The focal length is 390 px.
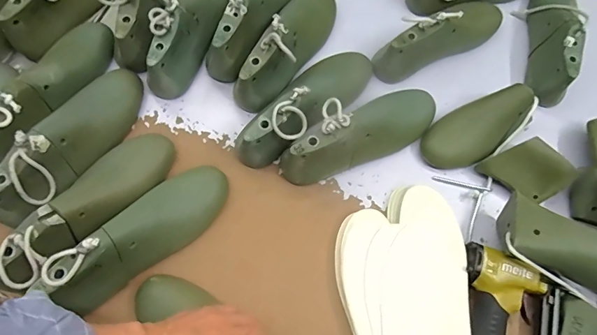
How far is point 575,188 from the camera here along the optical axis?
0.560 m

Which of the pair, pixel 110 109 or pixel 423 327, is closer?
pixel 423 327

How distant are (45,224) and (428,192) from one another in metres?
0.472

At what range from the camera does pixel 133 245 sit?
45.5 cm

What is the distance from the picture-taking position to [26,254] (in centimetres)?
43.1

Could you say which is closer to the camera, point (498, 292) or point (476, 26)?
point (498, 292)

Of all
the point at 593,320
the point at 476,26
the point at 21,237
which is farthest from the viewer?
the point at 476,26

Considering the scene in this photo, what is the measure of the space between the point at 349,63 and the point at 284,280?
0.341m

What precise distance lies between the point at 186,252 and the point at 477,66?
542mm

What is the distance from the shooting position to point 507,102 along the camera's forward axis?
1.814 feet

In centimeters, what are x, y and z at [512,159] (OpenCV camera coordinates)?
(30.1, -1.1, 54.6)

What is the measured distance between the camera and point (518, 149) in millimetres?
540

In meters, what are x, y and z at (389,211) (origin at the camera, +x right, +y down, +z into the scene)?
(0.128, 0.063, 0.549)

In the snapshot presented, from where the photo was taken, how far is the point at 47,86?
51.5 cm

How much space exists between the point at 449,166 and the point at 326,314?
278 millimetres

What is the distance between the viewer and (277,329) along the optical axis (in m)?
0.500

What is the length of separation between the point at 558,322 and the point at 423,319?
0.578ft

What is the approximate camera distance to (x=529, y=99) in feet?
1.794

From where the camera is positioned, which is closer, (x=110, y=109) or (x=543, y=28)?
(x=110, y=109)

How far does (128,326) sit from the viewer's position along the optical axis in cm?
38.7

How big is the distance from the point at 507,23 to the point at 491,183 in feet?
1.003

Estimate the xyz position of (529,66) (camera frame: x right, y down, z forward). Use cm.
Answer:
(37.6, -16.4, 63.2)

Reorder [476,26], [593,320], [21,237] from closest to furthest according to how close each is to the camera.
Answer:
1. [21,237]
2. [593,320]
3. [476,26]
